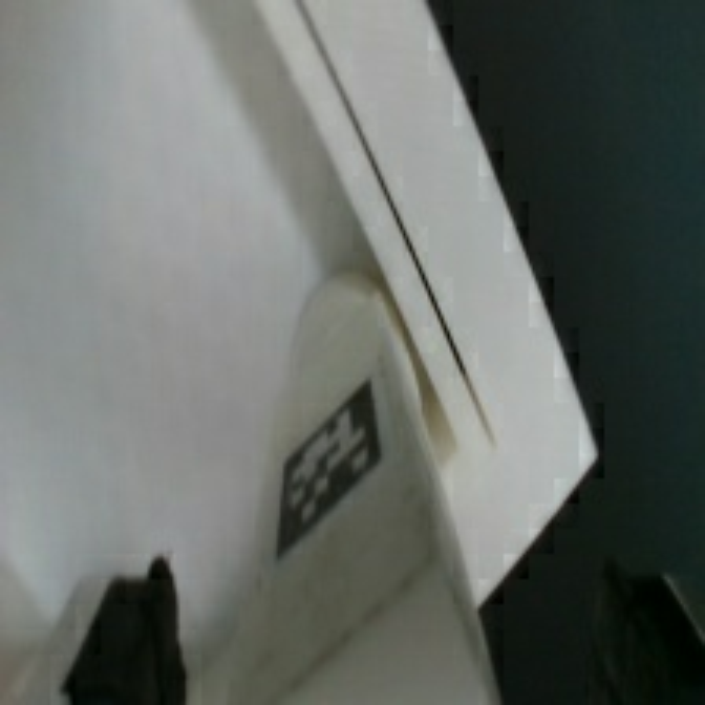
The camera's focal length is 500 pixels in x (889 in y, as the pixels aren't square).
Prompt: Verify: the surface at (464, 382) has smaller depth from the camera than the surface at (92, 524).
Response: yep

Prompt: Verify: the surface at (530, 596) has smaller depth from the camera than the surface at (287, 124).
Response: nope

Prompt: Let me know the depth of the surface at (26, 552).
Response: 6.1 inches

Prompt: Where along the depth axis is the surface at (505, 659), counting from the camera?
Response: 7.0 inches

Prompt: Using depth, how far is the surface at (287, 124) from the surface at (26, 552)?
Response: 4.4 inches

